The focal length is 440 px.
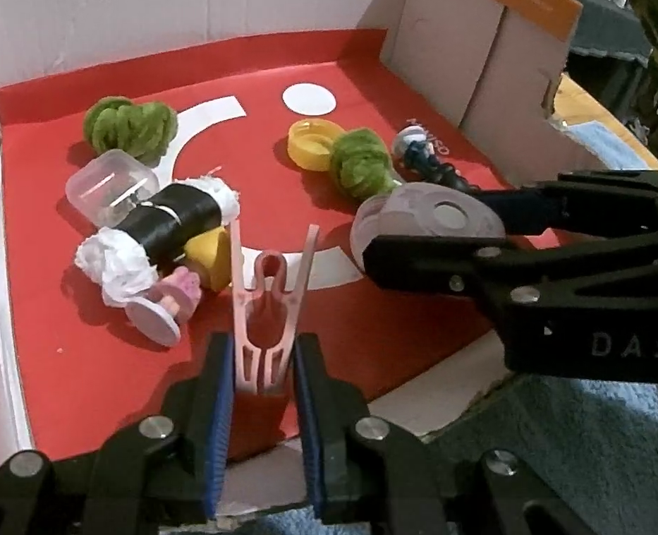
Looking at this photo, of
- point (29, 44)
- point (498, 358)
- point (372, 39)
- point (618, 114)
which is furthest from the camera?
point (618, 114)

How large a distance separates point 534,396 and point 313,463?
0.128m

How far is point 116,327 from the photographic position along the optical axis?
0.139m

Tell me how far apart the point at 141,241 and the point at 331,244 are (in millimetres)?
80

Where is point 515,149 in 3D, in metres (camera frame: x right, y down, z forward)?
(0.113, -0.067, 0.234)

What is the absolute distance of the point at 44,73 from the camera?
6.77 inches

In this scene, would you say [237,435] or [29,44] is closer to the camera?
[237,435]

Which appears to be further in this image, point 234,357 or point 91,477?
point 234,357

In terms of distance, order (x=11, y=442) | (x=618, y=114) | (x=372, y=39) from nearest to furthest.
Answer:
(x=11, y=442) < (x=372, y=39) < (x=618, y=114)

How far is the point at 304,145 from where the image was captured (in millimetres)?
206

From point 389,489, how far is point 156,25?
23.2cm

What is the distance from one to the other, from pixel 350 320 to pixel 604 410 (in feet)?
0.439

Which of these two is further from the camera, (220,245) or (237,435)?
(220,245)

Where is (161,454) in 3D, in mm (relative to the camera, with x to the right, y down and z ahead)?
(-30, 36, 72)

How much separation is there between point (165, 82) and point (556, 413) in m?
0.262

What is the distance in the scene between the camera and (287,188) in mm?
199

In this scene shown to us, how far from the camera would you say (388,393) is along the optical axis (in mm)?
145

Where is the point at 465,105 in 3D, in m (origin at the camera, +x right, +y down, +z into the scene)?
(0.089, -0.100, 0.253)

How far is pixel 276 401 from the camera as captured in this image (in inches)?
5.33

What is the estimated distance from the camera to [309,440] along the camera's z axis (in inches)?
3.27

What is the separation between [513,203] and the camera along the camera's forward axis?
16.6 cm

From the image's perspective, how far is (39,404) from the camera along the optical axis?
0.114 metres
